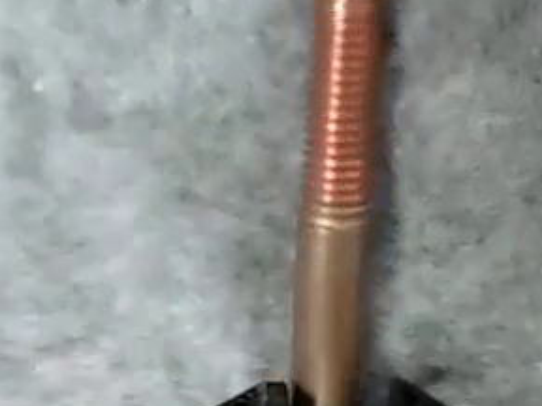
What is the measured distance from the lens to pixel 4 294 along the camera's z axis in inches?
5.00

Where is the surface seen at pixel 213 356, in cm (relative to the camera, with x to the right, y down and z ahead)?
(-0.9, 2.3, 12.8)

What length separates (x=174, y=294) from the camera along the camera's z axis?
0.125m

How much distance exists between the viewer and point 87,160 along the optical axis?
0.392 feet

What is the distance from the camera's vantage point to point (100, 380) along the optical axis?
131 mm

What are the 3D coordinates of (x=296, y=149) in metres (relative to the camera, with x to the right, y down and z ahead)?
(0.003, -0.007, 0.116)

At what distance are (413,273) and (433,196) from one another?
12 millimetres

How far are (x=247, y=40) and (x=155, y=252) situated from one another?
33mm

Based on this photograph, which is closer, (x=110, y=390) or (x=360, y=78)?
(x=360, y=78)

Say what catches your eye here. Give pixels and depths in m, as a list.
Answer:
- bolt (330,262): 0.110 m

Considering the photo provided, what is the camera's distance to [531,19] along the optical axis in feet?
0.357

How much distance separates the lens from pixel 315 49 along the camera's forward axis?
0.108 m

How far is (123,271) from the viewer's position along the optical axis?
124 mm

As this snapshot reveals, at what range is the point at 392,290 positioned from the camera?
0.122 metres
